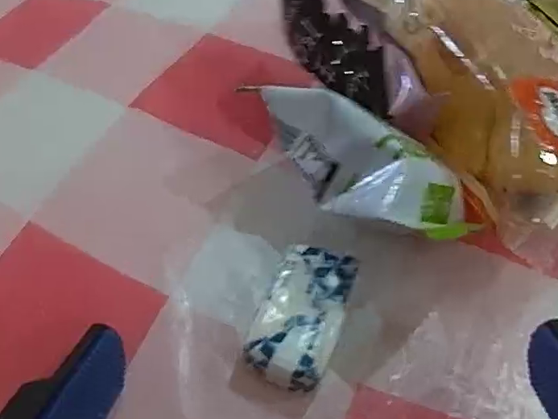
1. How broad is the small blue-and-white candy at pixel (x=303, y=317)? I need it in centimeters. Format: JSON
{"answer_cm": 2.1}
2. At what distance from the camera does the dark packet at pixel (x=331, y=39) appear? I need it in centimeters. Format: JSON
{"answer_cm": 15.4}
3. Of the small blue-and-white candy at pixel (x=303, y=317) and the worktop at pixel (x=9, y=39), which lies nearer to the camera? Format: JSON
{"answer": "small blue-and-white candy"}
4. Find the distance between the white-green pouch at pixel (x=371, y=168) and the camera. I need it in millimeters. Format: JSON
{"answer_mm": 125}
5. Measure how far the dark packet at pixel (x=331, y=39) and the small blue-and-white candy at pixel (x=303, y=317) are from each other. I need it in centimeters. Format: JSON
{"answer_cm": 8.7}
